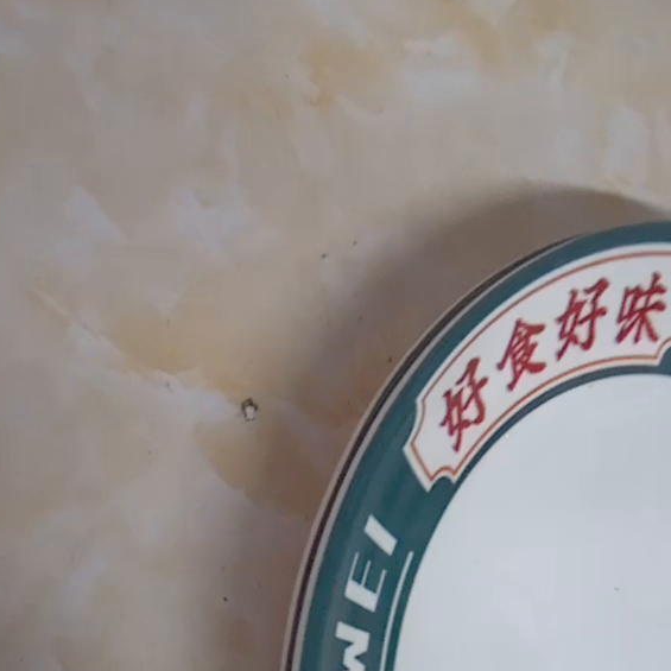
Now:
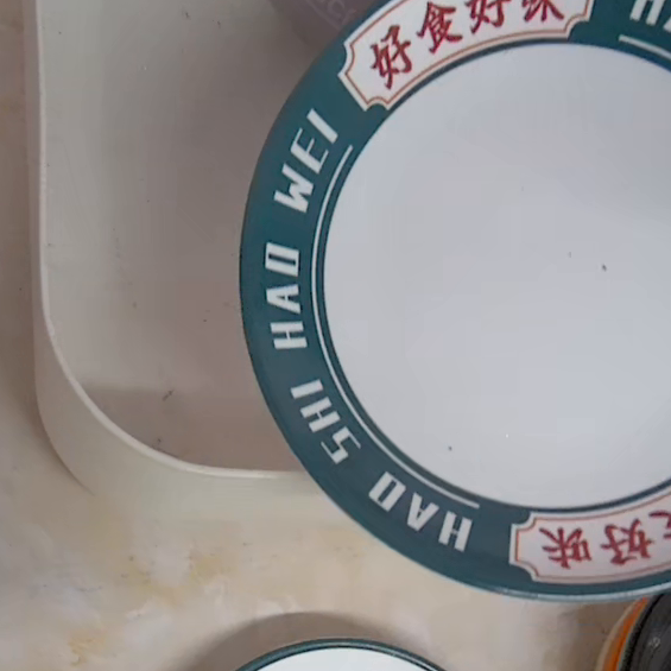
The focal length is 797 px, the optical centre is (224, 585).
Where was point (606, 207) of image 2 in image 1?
out of view
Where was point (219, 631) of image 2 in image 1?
[547, 131]
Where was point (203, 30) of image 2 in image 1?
out of view
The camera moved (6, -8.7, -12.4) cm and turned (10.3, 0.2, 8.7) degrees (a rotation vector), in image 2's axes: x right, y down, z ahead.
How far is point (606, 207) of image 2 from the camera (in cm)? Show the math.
Match in image 1: out of view, so can't triangulate
Estimated depth ~ 24.0 cm
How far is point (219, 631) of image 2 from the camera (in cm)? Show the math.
Match in image 1: (547, 131)
Lens distortion: small, but non-square pixels can throw off triangulation
Estimated depth ~ 31.4 cm
